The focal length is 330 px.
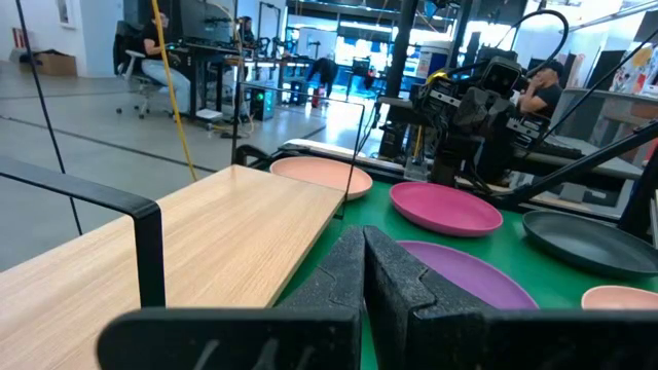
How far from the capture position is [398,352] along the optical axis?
0.215ft

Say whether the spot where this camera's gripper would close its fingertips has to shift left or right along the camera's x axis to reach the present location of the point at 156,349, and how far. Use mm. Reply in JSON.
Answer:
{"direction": "left", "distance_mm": 29}

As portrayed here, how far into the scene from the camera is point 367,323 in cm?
30.2

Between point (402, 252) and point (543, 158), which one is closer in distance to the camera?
point (402, 252)

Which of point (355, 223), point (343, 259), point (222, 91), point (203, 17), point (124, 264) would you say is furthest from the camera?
point (222, 91)

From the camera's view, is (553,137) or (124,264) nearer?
(124,264)

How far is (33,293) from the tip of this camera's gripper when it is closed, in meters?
0.265

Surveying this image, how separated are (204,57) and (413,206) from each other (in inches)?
142.74

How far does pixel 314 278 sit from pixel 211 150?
10.958 feet

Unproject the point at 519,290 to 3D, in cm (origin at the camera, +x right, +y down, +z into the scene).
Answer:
(21.2, 11.5, 37.3)

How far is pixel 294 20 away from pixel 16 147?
331.9 cm

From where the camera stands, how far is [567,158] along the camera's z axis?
915mm

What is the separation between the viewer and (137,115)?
12.817 ft

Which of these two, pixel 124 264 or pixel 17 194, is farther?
pixel 17 194

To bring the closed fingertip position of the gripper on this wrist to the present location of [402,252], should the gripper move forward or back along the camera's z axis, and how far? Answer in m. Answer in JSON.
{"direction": "back", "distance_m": 0.026}

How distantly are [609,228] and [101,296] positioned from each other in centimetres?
73.9

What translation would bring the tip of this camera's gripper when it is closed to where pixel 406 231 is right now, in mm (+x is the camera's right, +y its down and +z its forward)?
(105, 48, 402)

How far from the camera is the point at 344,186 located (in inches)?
24.44

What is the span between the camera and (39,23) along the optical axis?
4.744 m

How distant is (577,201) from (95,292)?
38.89 inches

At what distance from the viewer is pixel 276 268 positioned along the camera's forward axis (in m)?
0.306

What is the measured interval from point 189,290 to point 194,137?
3517 millimetres

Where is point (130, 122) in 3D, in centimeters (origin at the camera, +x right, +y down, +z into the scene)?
(-220.0, -71.5, 360.4)

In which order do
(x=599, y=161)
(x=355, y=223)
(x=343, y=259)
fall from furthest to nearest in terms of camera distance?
(x=599, y=161) → (x=355, y=223) → (x=343, y=259)

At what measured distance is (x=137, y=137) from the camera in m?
3.219

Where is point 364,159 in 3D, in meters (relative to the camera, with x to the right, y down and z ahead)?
(0.078, -0.068, 0.796)

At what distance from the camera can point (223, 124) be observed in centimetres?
376.5
